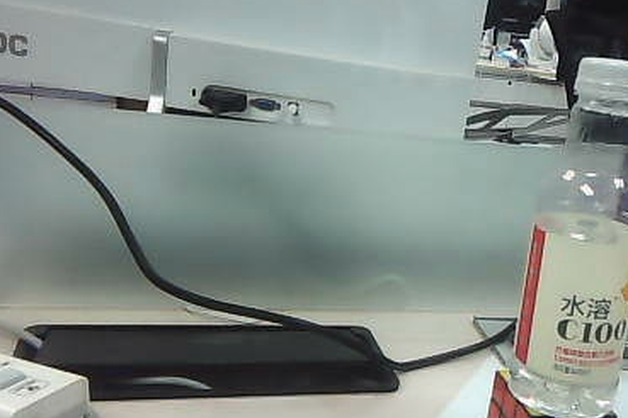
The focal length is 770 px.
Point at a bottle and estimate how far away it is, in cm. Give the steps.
Pixel: (584, 264)
Endpoints: (556, 417), (621, 61)
Span in the image = √((621 − 556)² + (417 − 61)²) = 362 px
True span ≈ 20.4 cm
Depth = focal length × true span / span in the image = 770 × 20.4 / 362 = 43.4 cm
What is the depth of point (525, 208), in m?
0.714
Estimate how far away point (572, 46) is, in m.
2.199
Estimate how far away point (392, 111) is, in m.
0.787
